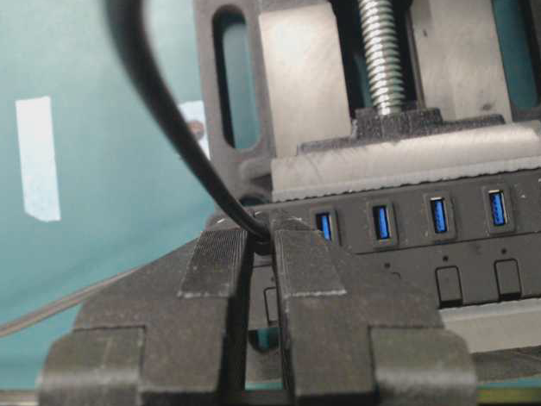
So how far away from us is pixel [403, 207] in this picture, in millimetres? About 204mm.
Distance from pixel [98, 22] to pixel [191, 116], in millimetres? About 69mm.
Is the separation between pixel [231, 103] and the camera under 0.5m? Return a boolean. True
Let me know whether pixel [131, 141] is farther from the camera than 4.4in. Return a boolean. True
